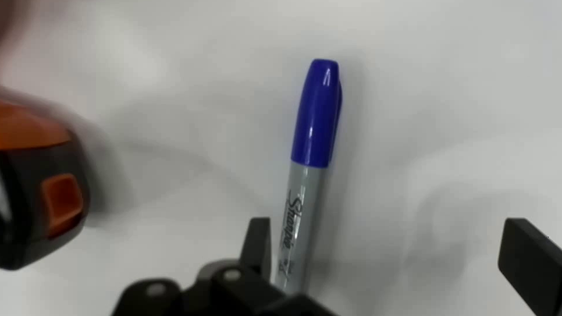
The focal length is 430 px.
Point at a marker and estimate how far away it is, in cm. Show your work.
Location: (306, 174)
Opposite edges: (289, 173), (325, 179)
Apparent span = sqrt((325 - 289)^2 + (179 - 173)^2) = 36 px
Physical span ≈ 1.8 cm
Distance from the camera = focal length * physical span / apparent span = 430 * 1.8 / 36 = 21.5 cm
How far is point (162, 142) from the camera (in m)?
0.212
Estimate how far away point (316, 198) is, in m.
0.201
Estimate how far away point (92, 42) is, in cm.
20.0
